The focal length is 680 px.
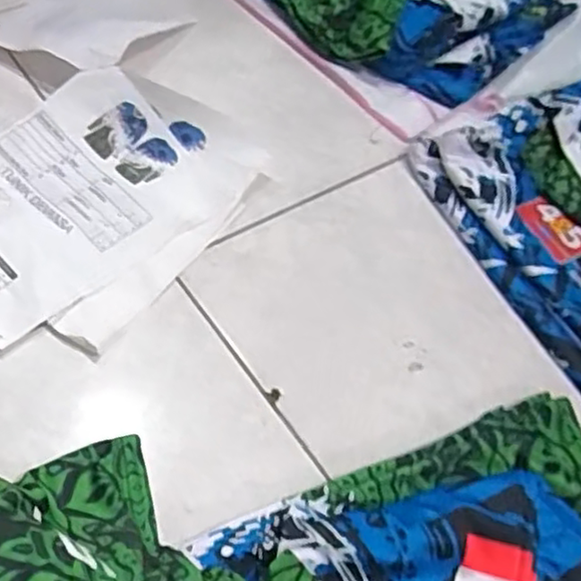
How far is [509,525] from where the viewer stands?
545 mm

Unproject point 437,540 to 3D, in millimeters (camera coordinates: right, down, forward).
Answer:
(102, 185, 527)

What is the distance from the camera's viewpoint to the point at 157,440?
0.539 meters

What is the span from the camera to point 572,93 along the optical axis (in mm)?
786

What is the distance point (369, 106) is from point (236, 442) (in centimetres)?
42.8

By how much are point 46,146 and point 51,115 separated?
0.041 m

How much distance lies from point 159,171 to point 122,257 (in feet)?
0.363

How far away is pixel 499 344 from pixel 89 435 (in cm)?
37.0

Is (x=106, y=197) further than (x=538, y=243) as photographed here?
No

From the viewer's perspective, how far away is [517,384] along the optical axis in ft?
2.101

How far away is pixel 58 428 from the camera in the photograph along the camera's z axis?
0.518 meters

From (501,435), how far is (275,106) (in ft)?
1.318

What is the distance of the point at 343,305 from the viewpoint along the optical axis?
66.6 cm

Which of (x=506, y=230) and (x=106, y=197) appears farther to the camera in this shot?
(x=506, y=230)

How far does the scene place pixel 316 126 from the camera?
77.1cm

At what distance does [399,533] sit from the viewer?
51.6 cm

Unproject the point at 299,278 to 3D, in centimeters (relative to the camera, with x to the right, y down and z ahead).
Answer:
(0.2, -0.9, 66.9)

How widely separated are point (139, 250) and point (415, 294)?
0.262 meters

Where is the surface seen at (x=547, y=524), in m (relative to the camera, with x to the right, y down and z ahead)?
(0.184, 0.178, 0.559)

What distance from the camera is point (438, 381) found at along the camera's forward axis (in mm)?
634
